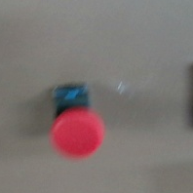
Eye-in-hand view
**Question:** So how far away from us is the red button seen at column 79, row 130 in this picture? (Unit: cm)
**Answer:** about 28 centimeters

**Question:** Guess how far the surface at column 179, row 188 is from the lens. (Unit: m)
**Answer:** about 0.40 meters

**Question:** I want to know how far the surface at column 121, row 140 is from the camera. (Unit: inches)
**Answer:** about 15 inches

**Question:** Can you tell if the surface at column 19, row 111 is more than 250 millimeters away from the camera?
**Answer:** yes

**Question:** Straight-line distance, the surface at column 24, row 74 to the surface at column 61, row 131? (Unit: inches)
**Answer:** about 3 inches

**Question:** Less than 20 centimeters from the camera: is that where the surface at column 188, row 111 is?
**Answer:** no

